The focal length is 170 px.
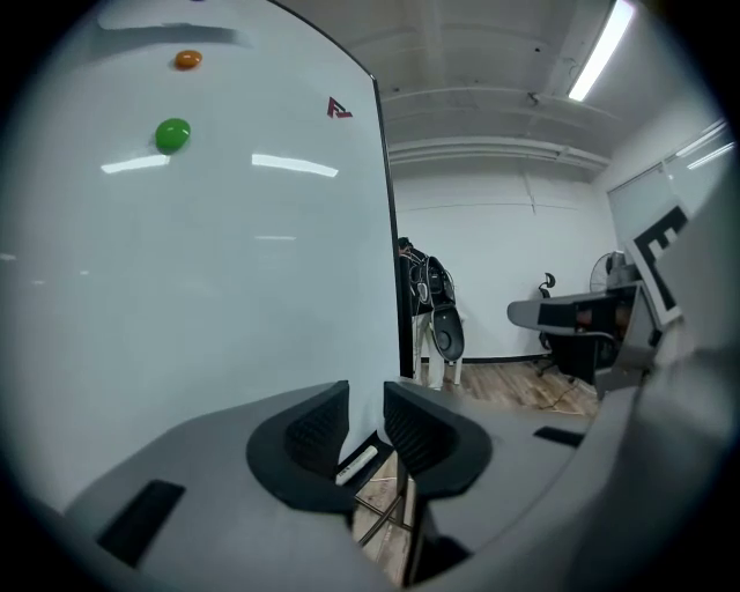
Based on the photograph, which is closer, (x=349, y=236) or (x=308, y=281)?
(x=308, y=281)

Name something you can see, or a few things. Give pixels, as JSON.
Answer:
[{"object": "slim white whiteboard marker", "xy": [356, 466]}]

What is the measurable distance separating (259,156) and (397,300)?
31.3cm

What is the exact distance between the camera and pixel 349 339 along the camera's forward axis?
9.36 inches

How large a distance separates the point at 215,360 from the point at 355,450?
0.26 m

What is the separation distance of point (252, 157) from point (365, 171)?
0.21 meters

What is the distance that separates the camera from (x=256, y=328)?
5.49 inches

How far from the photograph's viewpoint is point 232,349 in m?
0.12

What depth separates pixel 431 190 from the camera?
2319 millimetres

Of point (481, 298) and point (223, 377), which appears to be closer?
point (223, 377)

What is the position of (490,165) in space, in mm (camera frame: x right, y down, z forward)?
(1819, -1970, 1964)

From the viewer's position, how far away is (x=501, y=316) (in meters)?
2.08

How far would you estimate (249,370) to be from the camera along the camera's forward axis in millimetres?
131

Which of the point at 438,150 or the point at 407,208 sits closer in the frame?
the point at 438,150

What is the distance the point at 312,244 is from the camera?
19.2 cm

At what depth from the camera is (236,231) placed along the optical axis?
0.12 meters

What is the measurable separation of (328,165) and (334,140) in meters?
0.06

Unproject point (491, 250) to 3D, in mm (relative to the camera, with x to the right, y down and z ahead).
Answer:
(1672, -628, 2084)
